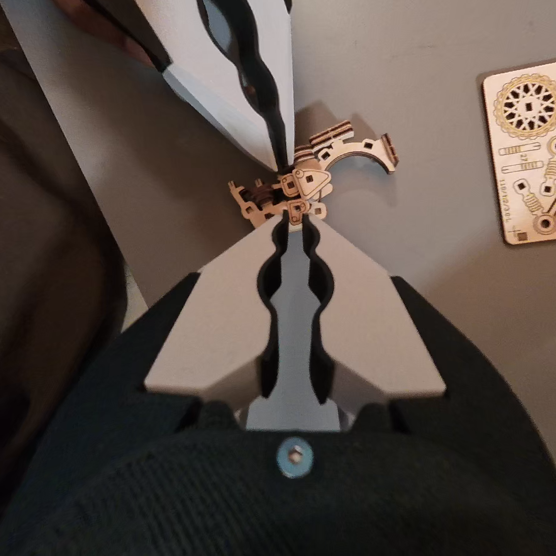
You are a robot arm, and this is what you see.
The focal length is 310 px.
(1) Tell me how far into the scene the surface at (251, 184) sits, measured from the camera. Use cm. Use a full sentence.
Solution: In this image, the depth of the surface at (251, 184) is roughly 18.4 cm.
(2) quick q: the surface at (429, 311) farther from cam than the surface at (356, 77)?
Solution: no
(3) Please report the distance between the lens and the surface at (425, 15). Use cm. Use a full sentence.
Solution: Looking through the camera, the surface at (425, 15) is about 15.1 cm away.
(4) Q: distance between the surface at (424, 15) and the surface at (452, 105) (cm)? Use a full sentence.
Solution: The distance separating the surface at (424, 15) and the surface at (452, 105) is roughly 5.3 cm.
